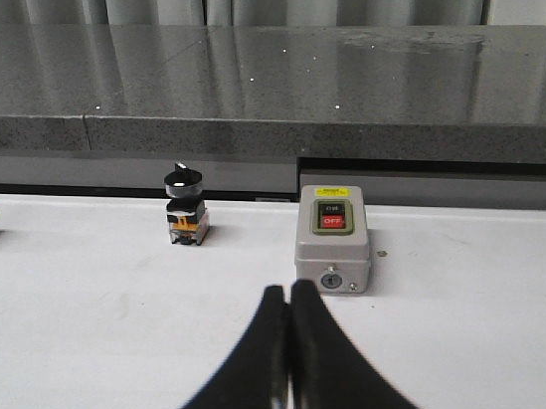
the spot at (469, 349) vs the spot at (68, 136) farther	spot at (68, 136)
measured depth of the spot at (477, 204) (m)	0.52
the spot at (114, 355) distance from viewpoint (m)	0.35
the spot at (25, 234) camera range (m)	0.50
